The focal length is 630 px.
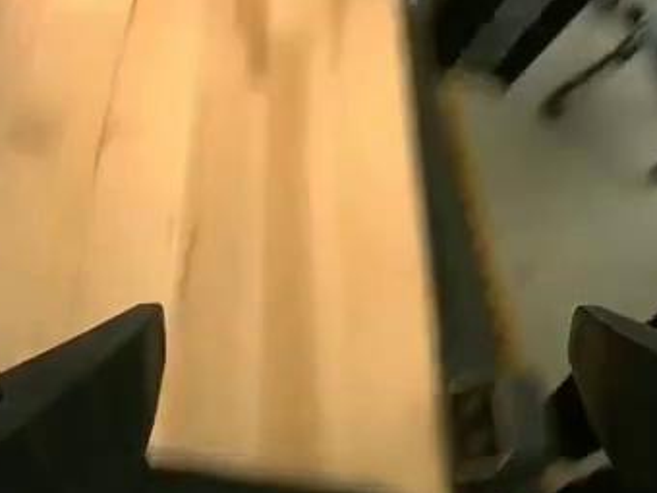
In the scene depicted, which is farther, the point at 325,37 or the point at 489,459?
the point at 325,37

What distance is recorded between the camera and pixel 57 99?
1.090 ft

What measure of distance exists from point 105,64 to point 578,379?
325mm

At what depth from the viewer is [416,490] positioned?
314 mm

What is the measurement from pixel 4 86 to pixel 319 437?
246 mm

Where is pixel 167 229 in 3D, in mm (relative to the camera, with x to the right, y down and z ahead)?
(-84, -9, 325)

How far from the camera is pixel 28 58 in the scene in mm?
336

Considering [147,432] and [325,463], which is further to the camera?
[325,463]

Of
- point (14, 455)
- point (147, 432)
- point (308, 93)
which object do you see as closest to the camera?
point (14, 455)

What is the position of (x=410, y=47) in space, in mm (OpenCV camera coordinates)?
(59, -145, 451)

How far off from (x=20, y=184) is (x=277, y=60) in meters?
0.177

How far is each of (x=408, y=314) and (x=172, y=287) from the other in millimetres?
131

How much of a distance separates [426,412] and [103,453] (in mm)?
271

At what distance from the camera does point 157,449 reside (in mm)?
281

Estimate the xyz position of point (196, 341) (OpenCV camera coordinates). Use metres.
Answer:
(-0.065, 0.046, 0.306)

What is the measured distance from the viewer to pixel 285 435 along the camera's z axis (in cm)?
30.3

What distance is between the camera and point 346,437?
0.313 metres

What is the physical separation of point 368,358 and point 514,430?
3.29 inches

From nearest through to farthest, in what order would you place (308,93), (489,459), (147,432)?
(147,432) < (489,459) < (308,93)

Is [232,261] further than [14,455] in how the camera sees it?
Yes

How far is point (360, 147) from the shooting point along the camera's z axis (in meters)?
0.394

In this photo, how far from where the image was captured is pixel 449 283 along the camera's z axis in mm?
371

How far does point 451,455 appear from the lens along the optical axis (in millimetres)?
317
